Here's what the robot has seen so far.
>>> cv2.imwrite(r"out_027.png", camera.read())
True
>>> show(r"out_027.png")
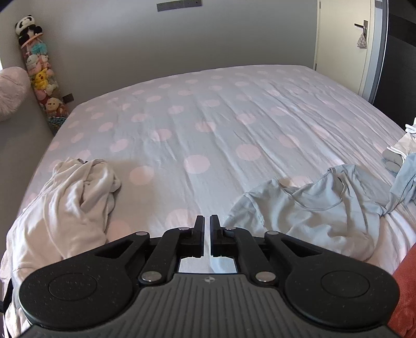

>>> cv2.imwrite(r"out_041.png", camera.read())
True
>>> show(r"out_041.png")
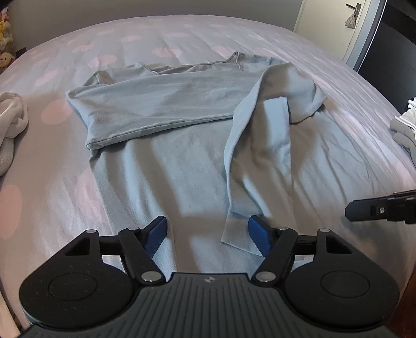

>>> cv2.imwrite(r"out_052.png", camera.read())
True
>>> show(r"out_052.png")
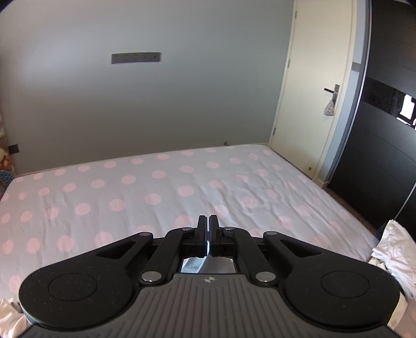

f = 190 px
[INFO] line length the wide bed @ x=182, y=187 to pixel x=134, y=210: 0.247m
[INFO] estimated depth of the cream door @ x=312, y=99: 1.752m
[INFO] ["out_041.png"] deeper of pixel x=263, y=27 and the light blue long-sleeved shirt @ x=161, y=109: pixel x=263, y=27
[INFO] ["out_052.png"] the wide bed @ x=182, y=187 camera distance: 0.859m
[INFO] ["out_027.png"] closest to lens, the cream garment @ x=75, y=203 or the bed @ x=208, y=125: the cream garment
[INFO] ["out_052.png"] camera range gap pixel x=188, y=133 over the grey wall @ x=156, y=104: 0.281m
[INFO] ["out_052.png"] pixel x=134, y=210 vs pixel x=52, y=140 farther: pixel x=52, y=140
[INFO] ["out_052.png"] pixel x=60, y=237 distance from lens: 0.505m
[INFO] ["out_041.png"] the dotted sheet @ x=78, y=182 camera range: 0.172m
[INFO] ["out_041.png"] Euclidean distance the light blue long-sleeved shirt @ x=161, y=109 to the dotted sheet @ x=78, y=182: 0.138m
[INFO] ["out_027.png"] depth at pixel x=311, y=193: 0.418m
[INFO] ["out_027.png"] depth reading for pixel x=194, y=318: 0.042m
